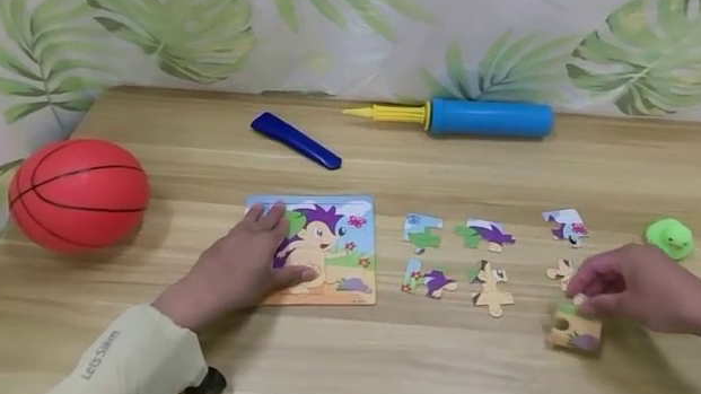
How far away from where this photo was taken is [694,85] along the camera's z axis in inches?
26.91

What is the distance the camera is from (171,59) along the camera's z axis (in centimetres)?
70.6

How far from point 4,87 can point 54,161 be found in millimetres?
189

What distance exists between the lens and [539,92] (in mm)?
726

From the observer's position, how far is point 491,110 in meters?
0.700

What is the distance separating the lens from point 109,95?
76.8cm

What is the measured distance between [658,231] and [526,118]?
0.214 metres

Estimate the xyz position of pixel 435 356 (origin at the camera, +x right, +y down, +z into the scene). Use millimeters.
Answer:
(81, 165, 541)

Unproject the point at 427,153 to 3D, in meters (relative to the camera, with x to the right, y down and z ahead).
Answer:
(0.100, -0.063, 0.705)

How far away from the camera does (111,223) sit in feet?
1.830

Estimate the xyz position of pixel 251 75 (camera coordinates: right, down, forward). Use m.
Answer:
(-0.137, -0.187, 0.745)

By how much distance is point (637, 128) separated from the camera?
0.730m

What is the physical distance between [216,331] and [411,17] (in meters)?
0.447

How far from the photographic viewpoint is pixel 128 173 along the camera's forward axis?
578mm

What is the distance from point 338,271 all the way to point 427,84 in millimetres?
311

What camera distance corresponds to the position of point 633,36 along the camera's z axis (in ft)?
2.115

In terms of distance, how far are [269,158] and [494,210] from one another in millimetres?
285

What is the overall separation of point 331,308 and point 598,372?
0.851ft
